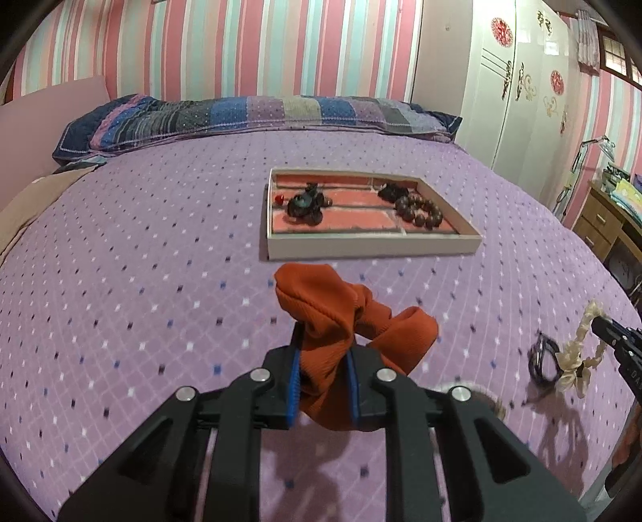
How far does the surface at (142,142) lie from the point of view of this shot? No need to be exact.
Approx. 794 mm.

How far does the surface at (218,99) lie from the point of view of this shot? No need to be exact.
Approx. 1123 mm.

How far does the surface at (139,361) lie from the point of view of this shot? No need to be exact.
Approx. 171 mm.

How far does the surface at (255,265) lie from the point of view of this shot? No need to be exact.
Approx. 293 mm.

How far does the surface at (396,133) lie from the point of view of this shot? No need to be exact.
Approx. 1081 mm.

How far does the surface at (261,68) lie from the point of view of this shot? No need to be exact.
Approx. 1215 mm.

